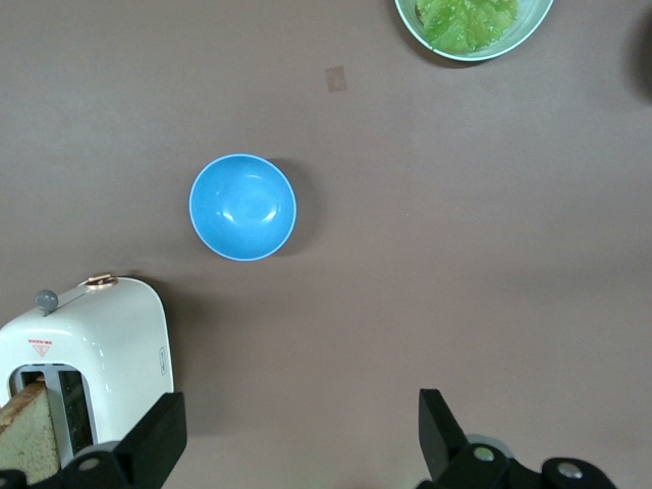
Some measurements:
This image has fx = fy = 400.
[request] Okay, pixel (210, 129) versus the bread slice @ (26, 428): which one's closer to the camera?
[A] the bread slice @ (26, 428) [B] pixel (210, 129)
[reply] [A]
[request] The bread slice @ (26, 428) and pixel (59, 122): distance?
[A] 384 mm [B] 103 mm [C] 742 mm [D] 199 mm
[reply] [A]
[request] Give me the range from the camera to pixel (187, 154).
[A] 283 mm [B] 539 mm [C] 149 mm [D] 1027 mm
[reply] [B]
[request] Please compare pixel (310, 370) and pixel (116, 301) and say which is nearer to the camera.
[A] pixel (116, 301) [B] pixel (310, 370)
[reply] [A]
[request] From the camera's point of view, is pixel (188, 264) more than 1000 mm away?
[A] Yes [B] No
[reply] [B]
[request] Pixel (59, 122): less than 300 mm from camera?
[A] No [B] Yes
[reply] [A]
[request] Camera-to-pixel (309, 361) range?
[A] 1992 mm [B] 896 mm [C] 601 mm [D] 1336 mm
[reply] [C]
